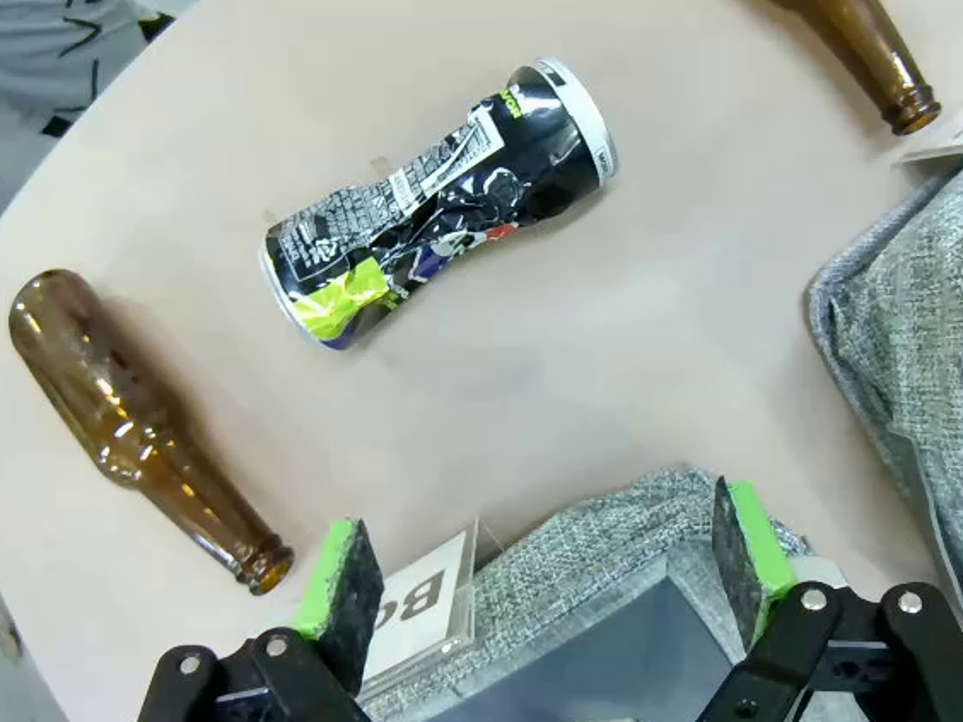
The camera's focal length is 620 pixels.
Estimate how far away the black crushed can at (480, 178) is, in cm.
21.7
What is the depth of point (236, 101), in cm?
28.1
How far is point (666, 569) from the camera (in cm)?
22.4
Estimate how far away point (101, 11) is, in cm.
67.4
